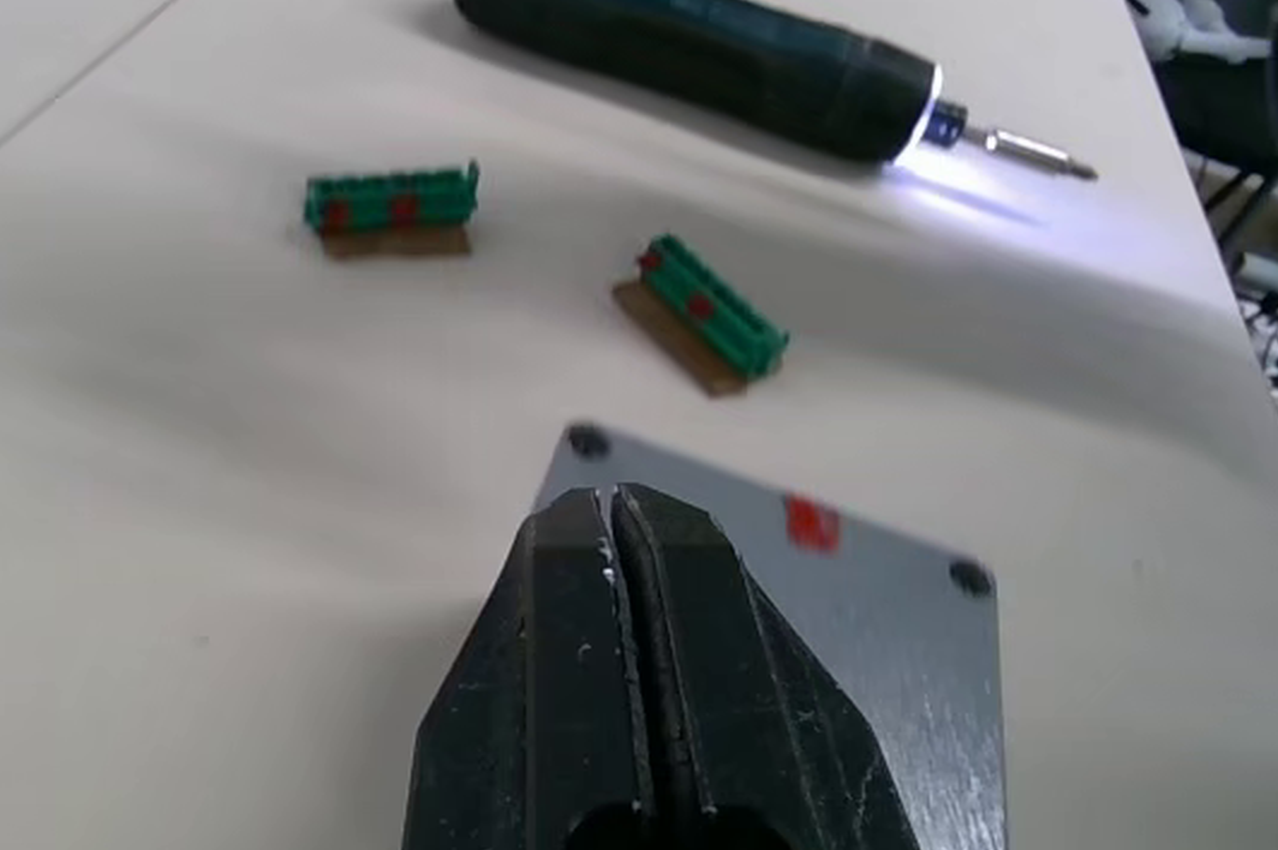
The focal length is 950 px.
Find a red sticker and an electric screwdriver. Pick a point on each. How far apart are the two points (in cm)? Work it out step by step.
Red sticker: at (813, 522), depth ~ 15.9 cm
Electric screwdriver: at (844, 94), depth ~ 29.8 cm
Offset in the image plane ~ 13.5 cm
Depth offset = 29.8 - 15.9 = 13.9 cm
Total distance = sqrt(offset in the image plane**2 + depth offset**2) = sqrt(13.5**2 + 13.9**2) = 19.4 cm
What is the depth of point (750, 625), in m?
0.067
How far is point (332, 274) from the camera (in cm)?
23.8
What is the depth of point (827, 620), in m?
0.142
